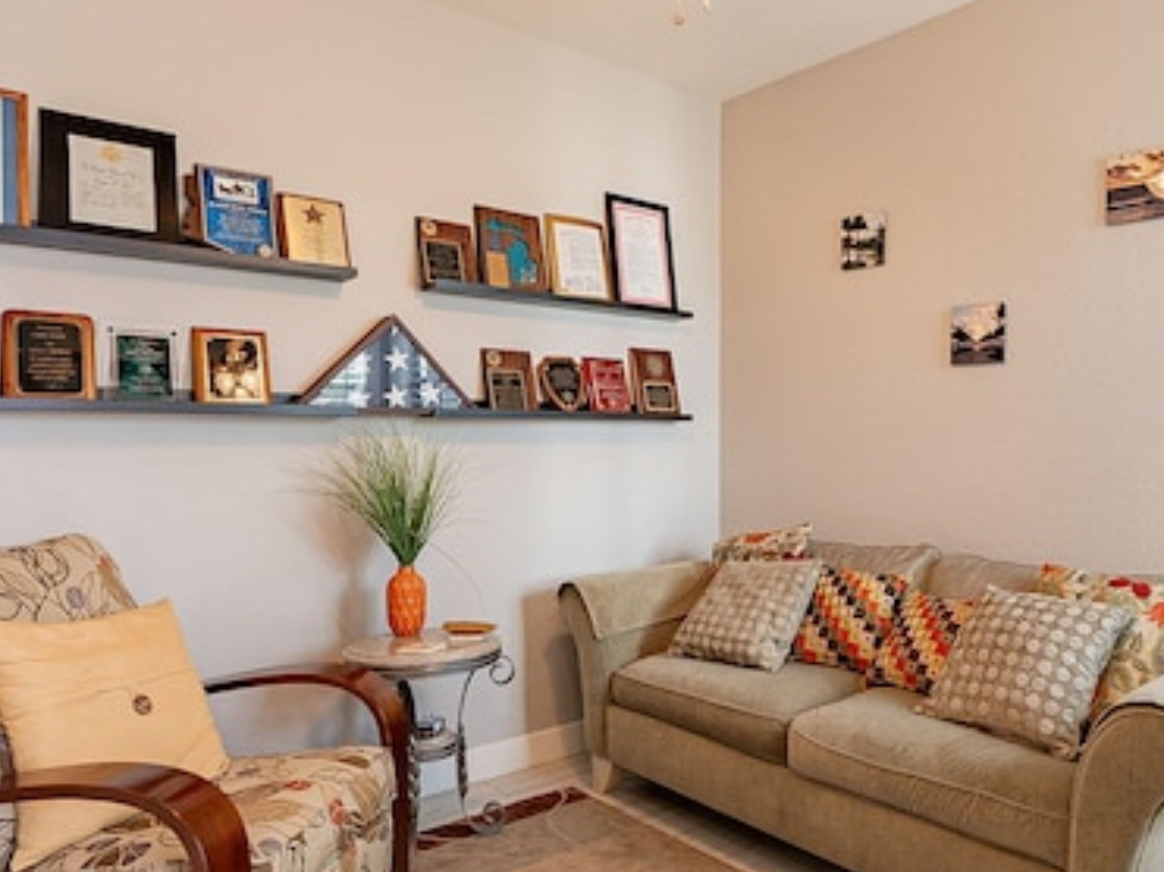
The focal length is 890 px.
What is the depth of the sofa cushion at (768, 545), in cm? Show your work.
Edges: (712, 554), (811, 540)
True size ≈ 37.7 cm
Apparent size = √((811 - 712)² + (554 - 540)²) = 100 px
Depth = focal length · true size / apparent size = 890 · 37.7 / 100 = 335.5 cm
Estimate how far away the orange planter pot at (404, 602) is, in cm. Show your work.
Edges: (406, 564), (406, 639)
True size ≈ 22.7 cm
Apparent size = 639 - 564 = 75 px
Depth = focal length · true size / apparent size = 890 · 22.7 / 75 = 269.4 cm
